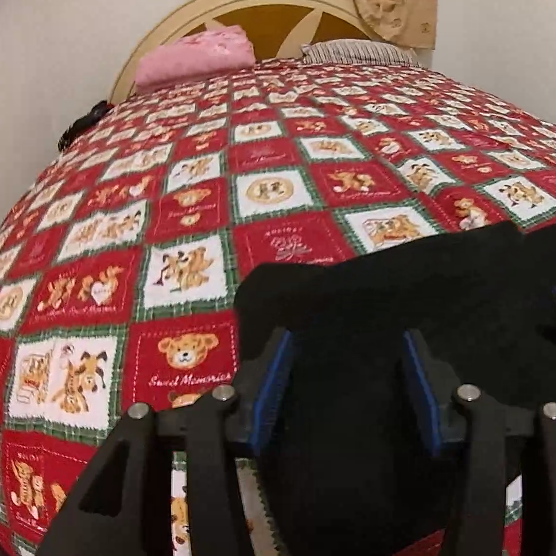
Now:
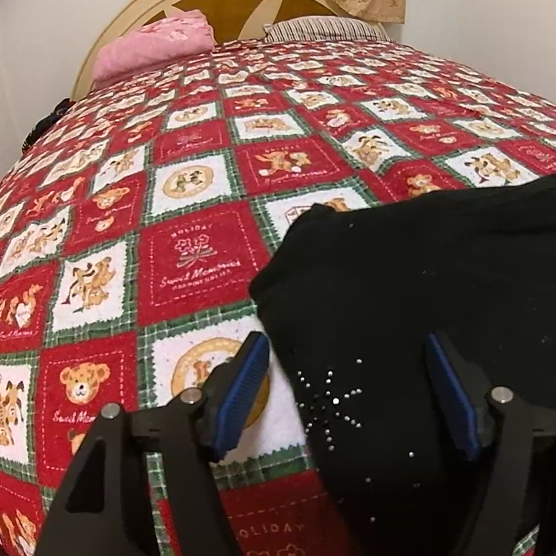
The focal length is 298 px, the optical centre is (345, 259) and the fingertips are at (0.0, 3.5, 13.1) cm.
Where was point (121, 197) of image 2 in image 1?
[203, 197]
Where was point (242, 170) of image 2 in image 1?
[318, 185]
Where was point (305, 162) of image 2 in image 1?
[371, 183]
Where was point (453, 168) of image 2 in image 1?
[490, 193]
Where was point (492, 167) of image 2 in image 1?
[521, 193]
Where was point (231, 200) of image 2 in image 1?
[314, 209]
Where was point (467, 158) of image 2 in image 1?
[501, 186]
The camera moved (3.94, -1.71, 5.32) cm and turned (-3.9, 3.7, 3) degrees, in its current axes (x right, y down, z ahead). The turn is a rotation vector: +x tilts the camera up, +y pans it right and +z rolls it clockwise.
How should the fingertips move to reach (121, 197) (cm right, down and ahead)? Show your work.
Same point in image 1: (203, 197)
Lens distortion: too large to triangulate
Estimated depth: about 21.9 cm
Right of the camera: about -21.3 cm
Down from the camera: about -5.9 cm
From the fingertips = (right, down, depth) - fingertips = (-21.3, -5.9, 21.9) - (0.0, 3.5, 13.1) = (-21.3, -9.4, 8.8) cm
Between the fingers? no
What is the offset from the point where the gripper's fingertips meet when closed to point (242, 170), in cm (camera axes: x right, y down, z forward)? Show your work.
Same point in image 1: (318, 185)
Lens distortion: too large to triangulate
Estimated depth: about 24.7 cm
Right of the camera: about -9.3 cm
Down from the camera: about -8.0 cm
From the fingertips = (right, down, depth) - fingertips = (-9.3, -8.0, 24.7) - (0.0, 3.5, 13.1) = (-9.3, -11.5, 11.6) cm
Between the fingers? no
